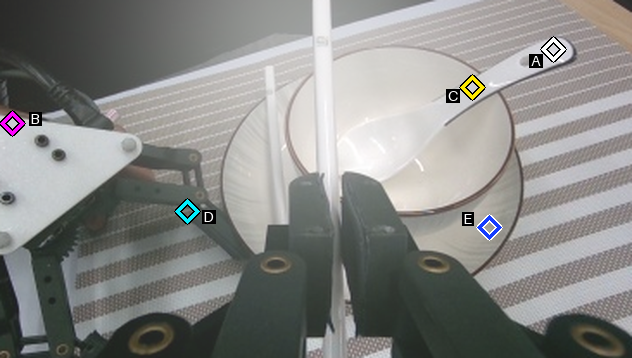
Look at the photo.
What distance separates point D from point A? 23.4 cm
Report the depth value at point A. 18.4 cm
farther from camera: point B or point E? point E
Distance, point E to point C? 7.7 cm
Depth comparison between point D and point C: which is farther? point D
